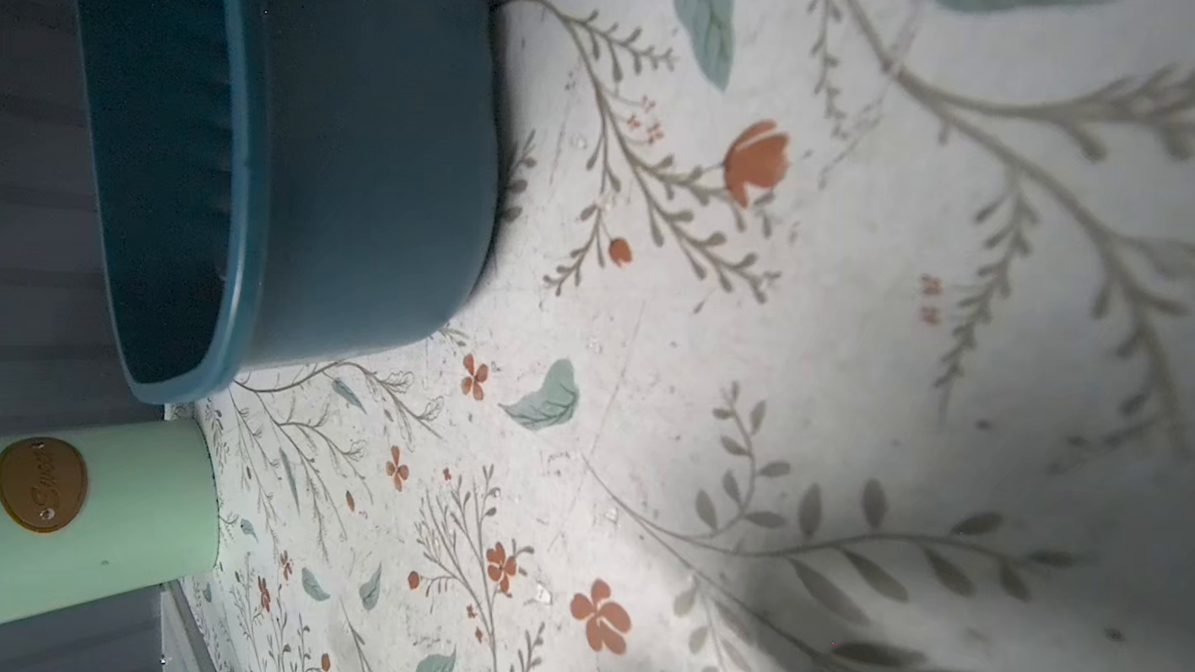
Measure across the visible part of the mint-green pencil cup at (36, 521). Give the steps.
True span: about 9.6 cm
Edge pixels: (24, 436), (49, 610)
Apparent span = sqrt((49 - 24)^2 + (610 - 436)^2) = 176 px
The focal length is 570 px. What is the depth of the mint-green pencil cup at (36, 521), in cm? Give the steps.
Depth = focal length * true span / apparent span = 570 * 9.6 / 176 = 31.1 cm
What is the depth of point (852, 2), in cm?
8.4
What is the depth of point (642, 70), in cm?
11.2
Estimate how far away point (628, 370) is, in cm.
12.0
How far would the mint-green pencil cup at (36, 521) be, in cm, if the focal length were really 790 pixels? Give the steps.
Depth = focal length * true span / apparent span = 790 * 9.6 / 176 = 43.1 cm
